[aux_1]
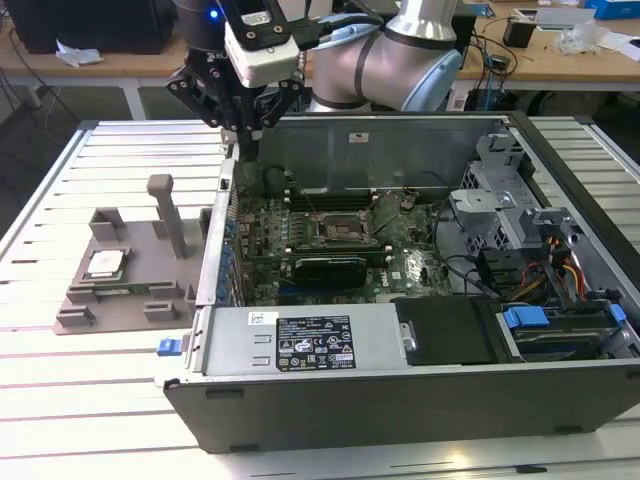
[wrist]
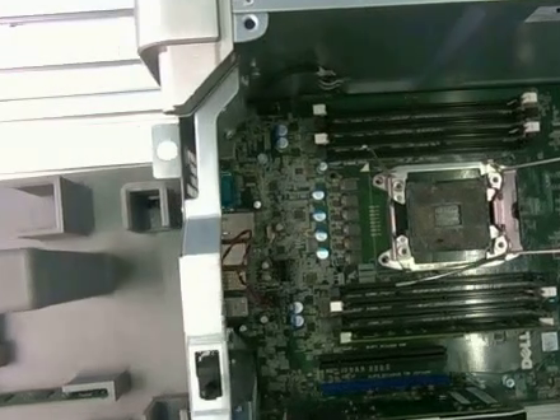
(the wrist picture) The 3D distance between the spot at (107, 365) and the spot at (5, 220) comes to 5 inches.
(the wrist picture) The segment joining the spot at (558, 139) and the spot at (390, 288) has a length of 7 inches.
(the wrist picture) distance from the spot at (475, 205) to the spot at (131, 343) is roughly 10 inches
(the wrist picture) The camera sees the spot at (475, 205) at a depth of 14 inches.
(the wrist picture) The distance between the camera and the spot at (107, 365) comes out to 14 inches.
